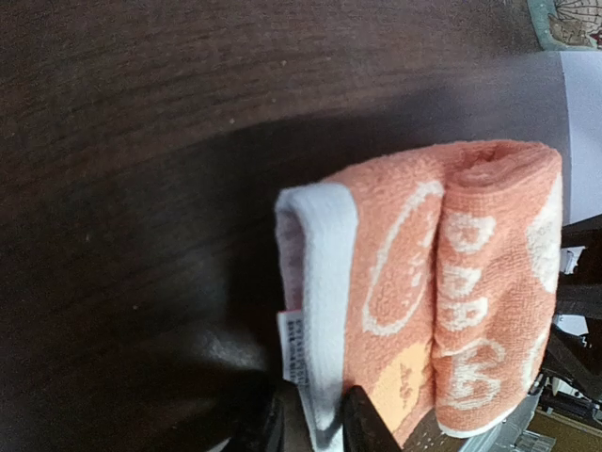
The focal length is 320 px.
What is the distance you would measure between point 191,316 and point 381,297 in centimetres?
5.2

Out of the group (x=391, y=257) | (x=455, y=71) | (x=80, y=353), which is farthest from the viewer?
(x=455, y=71)

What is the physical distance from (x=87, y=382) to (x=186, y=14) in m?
0.10

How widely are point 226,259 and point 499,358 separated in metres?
0.11

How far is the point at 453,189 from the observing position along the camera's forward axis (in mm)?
88

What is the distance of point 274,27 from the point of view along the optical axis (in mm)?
75

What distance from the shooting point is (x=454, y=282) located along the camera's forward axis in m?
0.10

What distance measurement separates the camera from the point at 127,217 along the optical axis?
0.06 m

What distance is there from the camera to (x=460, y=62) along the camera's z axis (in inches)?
5.17

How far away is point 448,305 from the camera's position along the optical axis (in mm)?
103

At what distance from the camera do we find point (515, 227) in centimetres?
9.2

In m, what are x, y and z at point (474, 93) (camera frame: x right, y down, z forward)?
(0.089, -0.076, 0.143)

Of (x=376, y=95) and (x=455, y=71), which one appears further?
(x=455, y=71)

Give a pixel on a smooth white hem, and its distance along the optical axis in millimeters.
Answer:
(324,274), 68 millimeters

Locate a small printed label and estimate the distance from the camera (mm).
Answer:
[293,349], 76 mm

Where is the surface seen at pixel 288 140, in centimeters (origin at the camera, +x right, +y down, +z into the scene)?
(-0.6, -2.6, 8.4)

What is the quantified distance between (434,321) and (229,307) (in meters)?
0.08

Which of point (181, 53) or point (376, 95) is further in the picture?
point (376, 95)

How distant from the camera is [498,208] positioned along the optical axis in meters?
0.09
